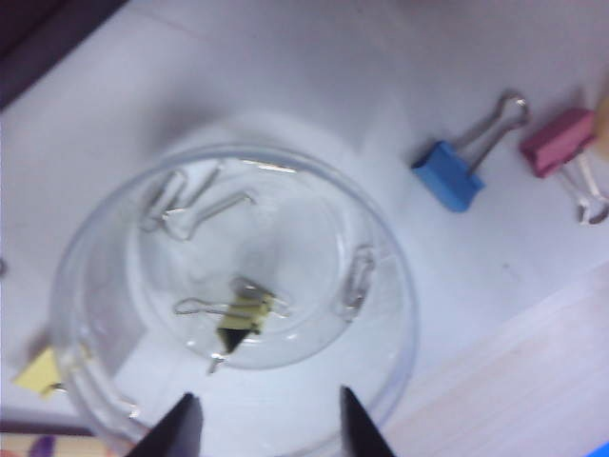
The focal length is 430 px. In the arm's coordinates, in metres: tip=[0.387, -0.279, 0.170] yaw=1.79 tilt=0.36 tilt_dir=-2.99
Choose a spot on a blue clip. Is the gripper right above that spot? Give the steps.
Blue clip: pixel (451, 180)
Spot straight below the gripper: (285, 289)
Offset right in the image ≈ 0.063 m
Offset up in the image ≈ 0.047 m
Image right, in the arm's axes = (cos(yaw), sin(yaw)) = (cos(1.79), sin(1.79)) = (-0.217, 0.976)
Image up, in the arm's axes = (-sin(yaw), cos(yaw)) = (-0.976, -0.217)
Move = offset right × image right + offset up × image up = 0.063 × (-0.217, 0.976) + 0.047 × (-0.976, -0.217) = (-0.060, 0.051) m
Goal = tip + move = (0.387, -0.279) + (-0.060, 0.051) = (0.327, -0.228) m
Length of the move = √((-0.060)² + 0.051²) = 0.079 m
Lined up (within 0.02 m)? 0.079 ≥ 0.02, so no
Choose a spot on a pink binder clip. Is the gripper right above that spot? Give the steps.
Pink binder clip: pixel (563, 138)
Spot straight below the gripper: (285, 289)
Offset right in the image ≈ 0.105 m
Offset up in the image ≈ 0.065 m
Image right, in the arm's axes = (cos(yaw), sin(yaw)) = (cos(1.79), sin(1.79)) = (-0.217, 0.976)
Image up, in the arm's axes = (-sin(yaw), cos(yaw)) = (-0.976, -0.217)
Move = offset right × image right + offset up × image up = 0.105 × (-0.217, 0.976) + 0.065 × (-0.976, -0.217) = (-0.086, 0.088) m
Goal = tip + move = (0.387, -0.279) + (-0.086, 0.088) = (0.301, -0.191) m
Length of the move = √((-0.086)² + 0.088²) = 0.123 m
Lined up (within 0.02 m)? 0.123 ≥ 0.02, so no
